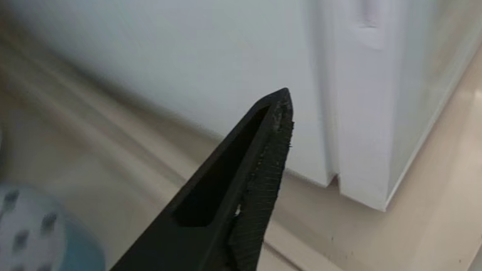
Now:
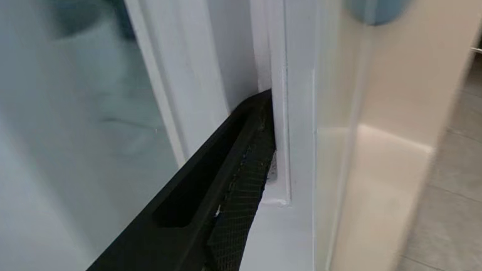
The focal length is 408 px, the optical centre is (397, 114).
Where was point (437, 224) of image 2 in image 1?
out of view
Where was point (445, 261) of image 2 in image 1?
out of view
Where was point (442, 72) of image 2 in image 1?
out of view
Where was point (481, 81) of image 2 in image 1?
out of view
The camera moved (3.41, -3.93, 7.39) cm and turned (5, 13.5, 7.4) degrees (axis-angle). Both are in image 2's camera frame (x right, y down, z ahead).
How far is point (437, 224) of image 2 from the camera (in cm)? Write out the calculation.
Same point in image 1: out of view, so can't triangulate
Estimated depth ≈ 144.1 cm
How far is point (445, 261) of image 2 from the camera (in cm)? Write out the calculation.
Same point in image 1: out of view, so can't triangulate
Estimated depth ≈ 133.7 cm
